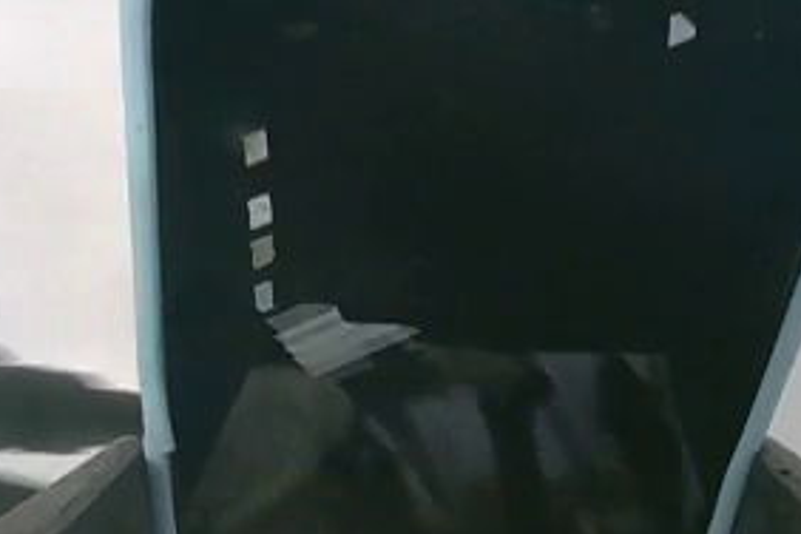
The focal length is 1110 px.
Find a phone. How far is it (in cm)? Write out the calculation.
Location: (498, 291)
Edges: (136, 309), (775, 393)
Span in pixels = sqrt((775 - 136)**2 + (393 - 309)**2) = 644 px
Actual span ~ 7.3 cm
Distance from the camera = focal length * actual span / span in pixels = 1110 * 7.3 / 644 = 12.6 cm
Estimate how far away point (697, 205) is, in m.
0.114
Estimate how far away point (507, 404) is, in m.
0.130
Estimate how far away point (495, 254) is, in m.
0.118
